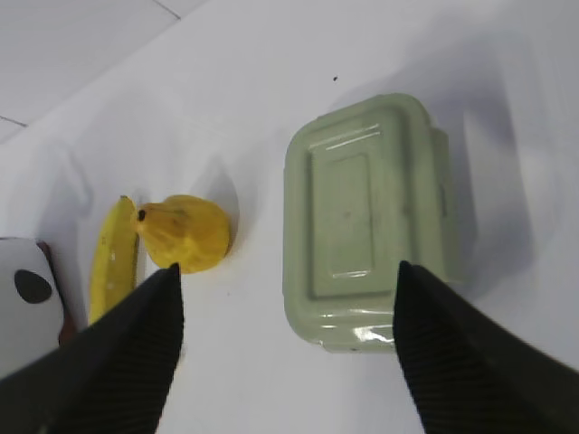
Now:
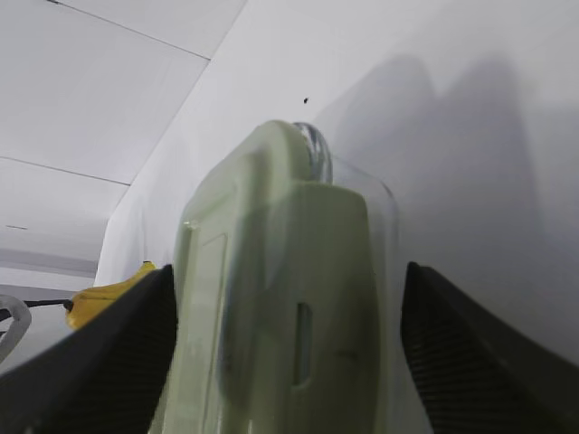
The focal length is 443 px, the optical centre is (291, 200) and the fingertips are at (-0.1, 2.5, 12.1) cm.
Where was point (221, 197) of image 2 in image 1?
[351, 133]
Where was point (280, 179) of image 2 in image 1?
[418, 125]
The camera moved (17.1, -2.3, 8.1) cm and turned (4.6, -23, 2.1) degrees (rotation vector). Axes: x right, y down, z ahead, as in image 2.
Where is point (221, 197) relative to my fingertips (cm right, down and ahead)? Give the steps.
In image 1: (351, 133)
Lens distortion: small
Corrected for the turn = (351, 133) rotated by (-4.6, 23, -2.1) degrees = (550, 156)
Disparity in x = 550 - 221 = 329 px
Pixels from centre = 550 - 291 = 259 px
Depth = (focal length * move right - pixels from centre * move ahead) / disparity = (443 * 17.1 - 259 * 8.1) / 329 = (7575.3 - 2097.9) / 329 = 5477.4 / 329 = 16.6 cm
Right of the camera = (x - centre x) * depth / focal length = (221 - 291) * 16.6 / 443 = -2.6 cm
Down from the camera = (y - centre y) * depth / focal length = (197 - 200) * 16.6 / 443 = -0.1 cm
From the fingertips = (right, down, depth) - fingertips = (-2.6, -0.1, 16.6) - (-0.1, 2.5, 12.1) = (-2.5, -2.6, 4.5) cm
Between the fingers? no
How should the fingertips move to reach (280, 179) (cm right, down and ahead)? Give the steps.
In image 1: (418, 125)
Lens distortion: small
Corrected for the turn = (418, 125) rotated by (-4.6, 23, -2.1) degrees = (643, 139)
Disparity in x = 643 - 280 = 363 px
Pixels from centre = 643 - 291 = 352 px
Depth = (focal length * move right - pixels from centre * move ahead) / disparity = (443 * 17.1 - 352 * 8.1) / 363 = (7575.3 - 2851.2) / 363 = 4724.1 / 363 = 13.0 cm
Right of the camera = (x - centre x) * depth / focal length = (280 - 291) * 13.0 / 443 = -0.3 cm
Down from the camera = (y - centre y) * depth / focal length = (179 - 200) * 13.0 / 443 = -0.6 cm
From the fingertips = (right, down, depth) - fingertips = (-0.3, -0.6, 13.0) - (-0.1, 2.5, 12.1) = (-0.2, -3.1, 0.9) cm
Between the fingers? no
